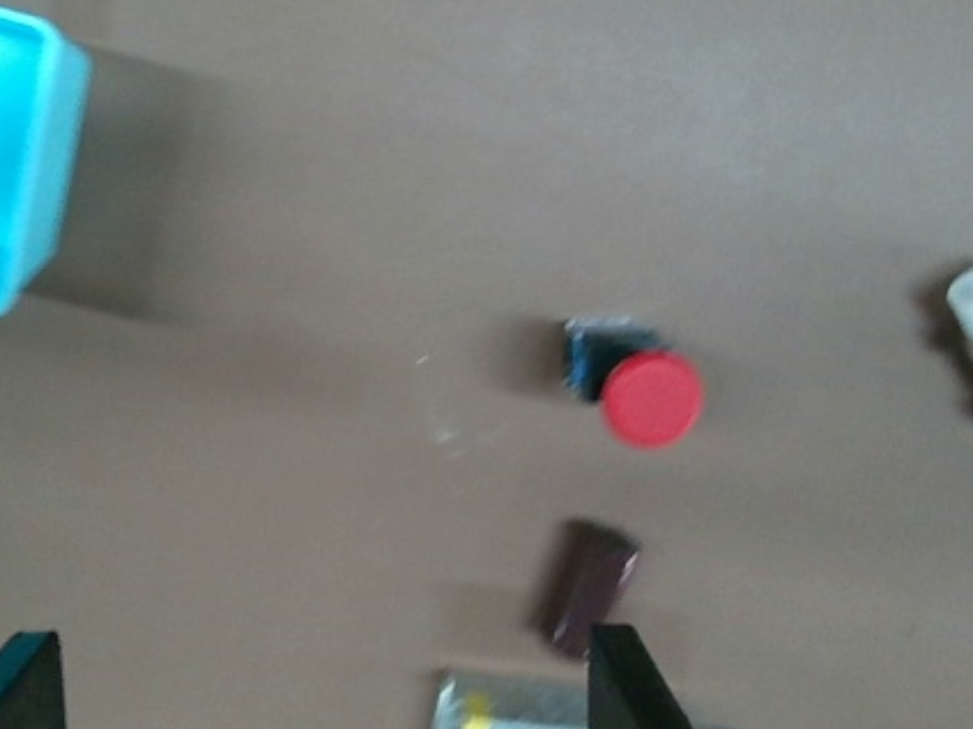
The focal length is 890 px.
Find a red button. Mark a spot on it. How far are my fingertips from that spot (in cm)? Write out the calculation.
Where the fingertips would meet: at (330, 648), depth: about 16.4 cm
Red button: at (652, 394), depth: about 35.8 cm
Ahead = object depth - fingertip depth = 35.8 - 16.4 = 19.4 cm
Right of the fingertips: about 11.7 cm
Down from the fingertips: about -2.9 cm
Distance = sqrt(ahead^2 + right^2 + down^2) = sqrt(19.4^2 + 11.7^2 + (-2.9)^2) = 22.8 cm
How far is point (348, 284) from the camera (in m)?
0.406
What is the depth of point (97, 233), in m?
0.394
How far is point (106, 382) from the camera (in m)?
0.411
